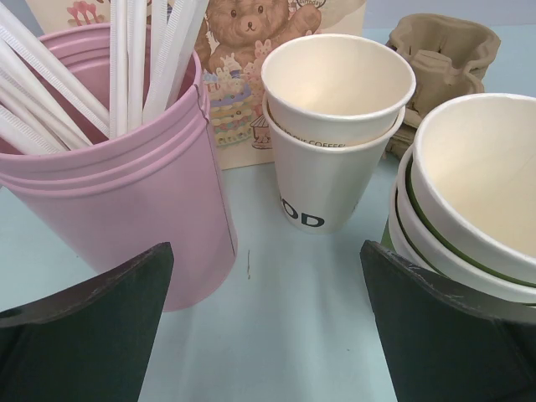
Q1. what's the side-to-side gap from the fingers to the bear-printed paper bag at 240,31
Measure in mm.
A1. left: 18

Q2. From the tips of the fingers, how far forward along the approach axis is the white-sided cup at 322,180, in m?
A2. 0.06

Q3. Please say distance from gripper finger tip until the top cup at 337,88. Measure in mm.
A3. 143

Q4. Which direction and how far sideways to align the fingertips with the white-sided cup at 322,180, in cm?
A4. right: 3

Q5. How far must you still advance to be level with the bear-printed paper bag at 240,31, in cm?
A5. 15

